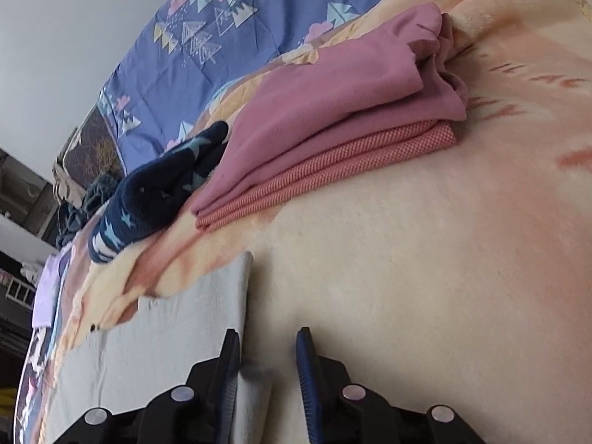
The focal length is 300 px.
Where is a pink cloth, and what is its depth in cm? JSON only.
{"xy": [368, 153], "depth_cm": 13.3}
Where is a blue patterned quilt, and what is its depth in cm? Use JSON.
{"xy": [176, 62], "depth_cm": 75.2}
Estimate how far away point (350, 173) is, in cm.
14.2
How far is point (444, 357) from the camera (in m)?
0.08
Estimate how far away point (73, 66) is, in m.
0.88
